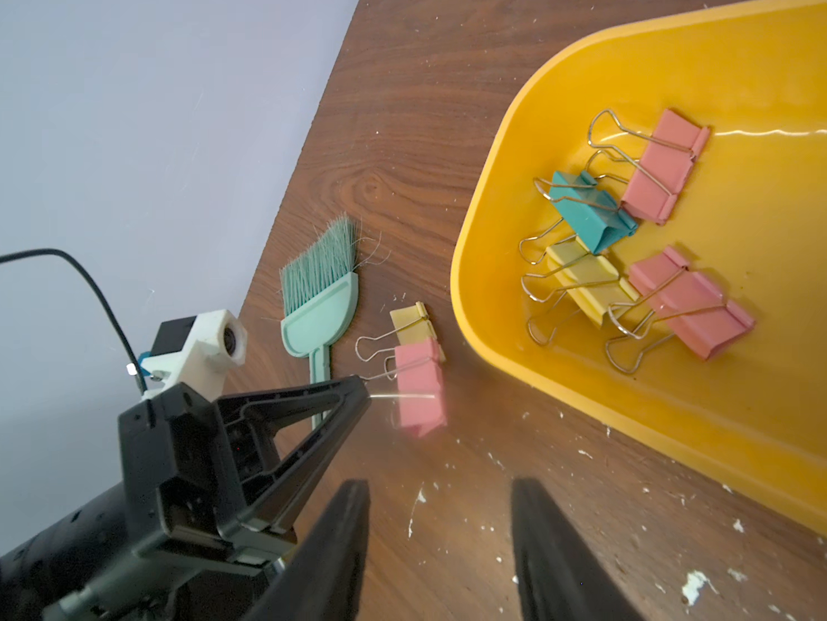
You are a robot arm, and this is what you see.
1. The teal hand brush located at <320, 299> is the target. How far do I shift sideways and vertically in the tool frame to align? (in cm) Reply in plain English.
To line the gripper up with the teal hand brush located at <320, 299> in its own frame, it should move 10.8 cm left and 9.9 cm down.
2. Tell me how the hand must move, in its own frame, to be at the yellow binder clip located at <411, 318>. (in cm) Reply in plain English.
Measured from the fingertips in the gripper's own frame, the yellow binder clip located at <411, 318> lies 0.9 cm left, 6.7 cm down and 19.6 cm forward.
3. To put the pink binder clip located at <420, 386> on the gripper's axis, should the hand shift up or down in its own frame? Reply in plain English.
In the gripper frame, pointing straight at the pink binder clip located at <420, 386> requires the gripper to move down.
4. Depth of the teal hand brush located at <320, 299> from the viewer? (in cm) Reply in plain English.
Looking through the camera, the teal hand brush located at <320, 299> is about 39.7 cm away.
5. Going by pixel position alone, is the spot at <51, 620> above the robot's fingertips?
No.
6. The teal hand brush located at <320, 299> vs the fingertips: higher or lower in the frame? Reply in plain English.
The teal hand brush located at <320, 299> is higher in the frame.
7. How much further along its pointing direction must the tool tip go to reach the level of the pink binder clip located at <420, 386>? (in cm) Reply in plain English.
Only counting the approach direction, the pink binder clip located at <420, 386> is forward of the fingertip plane by 14.6 cm.
